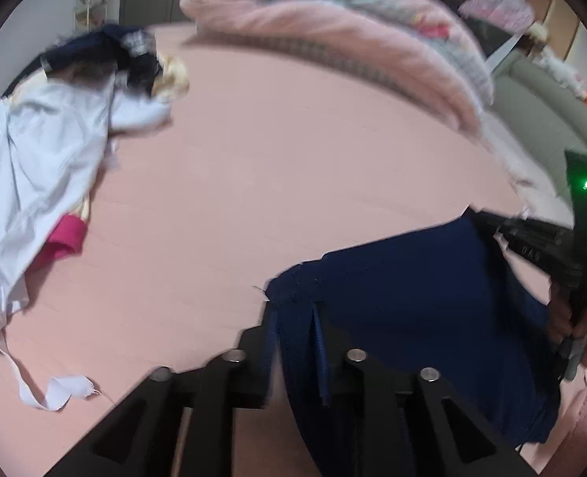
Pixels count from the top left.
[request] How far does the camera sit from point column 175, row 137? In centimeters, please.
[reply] 21.5
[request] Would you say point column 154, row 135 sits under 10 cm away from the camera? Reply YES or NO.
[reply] NO.
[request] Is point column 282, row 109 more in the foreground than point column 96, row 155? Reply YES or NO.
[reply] NO.
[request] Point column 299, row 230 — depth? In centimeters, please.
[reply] 18.7
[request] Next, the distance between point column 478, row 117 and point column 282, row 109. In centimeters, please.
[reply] 59.9
